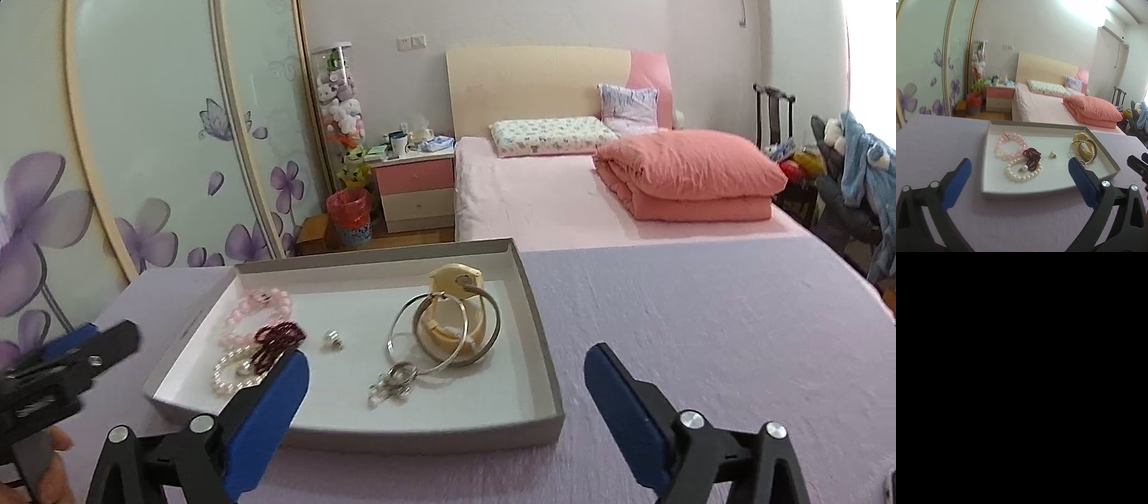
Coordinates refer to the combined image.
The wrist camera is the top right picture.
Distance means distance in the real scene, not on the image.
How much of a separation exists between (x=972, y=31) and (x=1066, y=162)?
2271 mm

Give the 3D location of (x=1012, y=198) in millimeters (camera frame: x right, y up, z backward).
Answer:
(-16, -119, -168)

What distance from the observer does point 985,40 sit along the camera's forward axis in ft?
5.174

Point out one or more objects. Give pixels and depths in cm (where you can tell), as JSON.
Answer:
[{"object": "dark red bead bracelet", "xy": [1032, 156]}, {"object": "pink bead bracelet", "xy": [1010, 144]}, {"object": "white pearl bracelet", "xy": [1020, 172]}, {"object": "shallow grey cardboard tray", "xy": [1106, 153], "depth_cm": 27.5}, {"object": "single loose pearl earring", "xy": [1052, 154], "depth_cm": 28.5}]

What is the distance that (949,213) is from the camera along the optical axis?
125 millimetres

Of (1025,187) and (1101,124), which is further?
(1101,124)

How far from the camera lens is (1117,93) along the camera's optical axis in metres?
1.968

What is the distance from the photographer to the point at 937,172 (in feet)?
0.598

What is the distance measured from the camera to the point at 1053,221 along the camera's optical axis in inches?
5.78

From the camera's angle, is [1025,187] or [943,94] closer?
[1025,187]

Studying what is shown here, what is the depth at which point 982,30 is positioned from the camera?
4.803 feet

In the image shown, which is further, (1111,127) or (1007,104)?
(1007,104)

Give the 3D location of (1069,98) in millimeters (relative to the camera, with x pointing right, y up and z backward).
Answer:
(607, 349, -1430)

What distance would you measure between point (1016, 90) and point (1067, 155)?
161.8 centimetres

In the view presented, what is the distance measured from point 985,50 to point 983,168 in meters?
2.096

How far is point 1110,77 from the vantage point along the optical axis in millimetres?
2143

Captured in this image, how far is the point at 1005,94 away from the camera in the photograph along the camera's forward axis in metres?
1.820

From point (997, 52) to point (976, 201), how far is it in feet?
6.979
